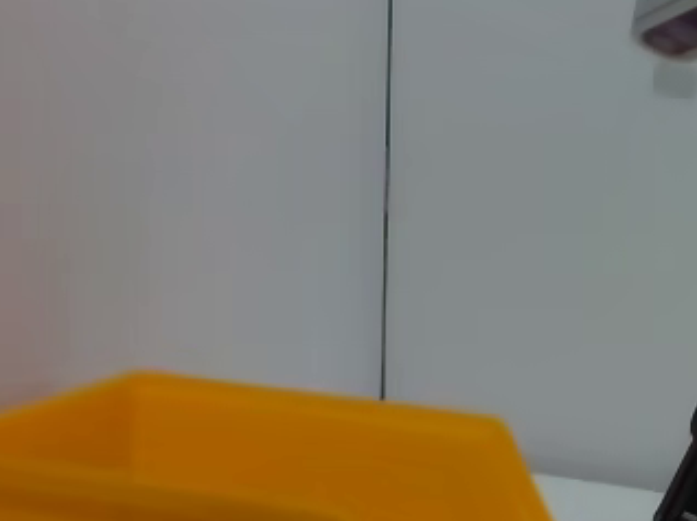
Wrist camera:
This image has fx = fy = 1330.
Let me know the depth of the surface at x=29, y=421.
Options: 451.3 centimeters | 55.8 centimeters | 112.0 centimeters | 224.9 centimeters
55.8 centimeters
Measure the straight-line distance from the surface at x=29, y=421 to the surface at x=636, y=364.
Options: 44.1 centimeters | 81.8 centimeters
44.1 centimeters
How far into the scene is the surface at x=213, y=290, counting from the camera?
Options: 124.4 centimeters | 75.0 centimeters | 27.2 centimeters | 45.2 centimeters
75.0 centimeters
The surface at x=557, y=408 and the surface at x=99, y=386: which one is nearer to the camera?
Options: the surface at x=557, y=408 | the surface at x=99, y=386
the surface at x=99, y=386
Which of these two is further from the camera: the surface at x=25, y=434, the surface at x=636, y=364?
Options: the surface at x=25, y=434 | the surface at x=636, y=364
the surface at x=636, y=364
